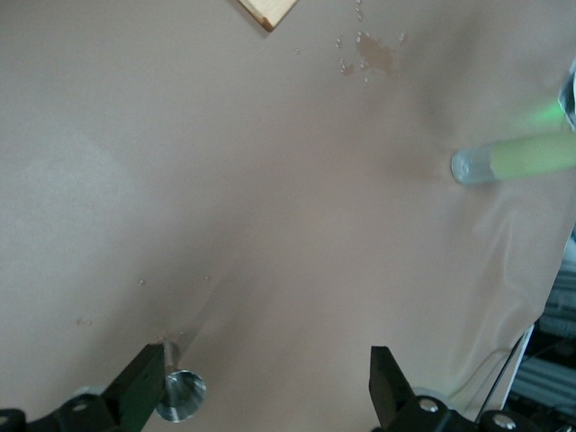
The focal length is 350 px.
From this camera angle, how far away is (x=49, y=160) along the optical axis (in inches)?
14.95

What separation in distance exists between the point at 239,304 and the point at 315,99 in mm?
330

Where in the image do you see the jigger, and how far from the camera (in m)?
(180, 394), 0.335 m

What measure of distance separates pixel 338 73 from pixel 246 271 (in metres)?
0.35

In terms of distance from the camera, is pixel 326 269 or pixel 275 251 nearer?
pixel 275 251

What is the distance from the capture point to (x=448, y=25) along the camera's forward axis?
69.5 cm

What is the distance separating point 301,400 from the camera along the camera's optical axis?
52.2cm

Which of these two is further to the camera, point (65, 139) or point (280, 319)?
point (280, 319)

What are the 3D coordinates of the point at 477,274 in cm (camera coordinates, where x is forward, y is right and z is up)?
(72.1, 38.7, -11.3)

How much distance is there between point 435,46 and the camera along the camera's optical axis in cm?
67.5

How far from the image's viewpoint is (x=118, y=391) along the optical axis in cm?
11.4

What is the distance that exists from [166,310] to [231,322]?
3.47 inches

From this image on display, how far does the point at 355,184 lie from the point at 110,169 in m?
0.36

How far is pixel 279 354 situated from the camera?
50.6cm

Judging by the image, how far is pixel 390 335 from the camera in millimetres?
605

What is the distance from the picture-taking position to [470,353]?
70.4 cm

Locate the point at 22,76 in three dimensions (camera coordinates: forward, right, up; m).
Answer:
(0.371, -0.288, 0.154)

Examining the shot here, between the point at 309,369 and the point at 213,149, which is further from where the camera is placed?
the point at 309,369
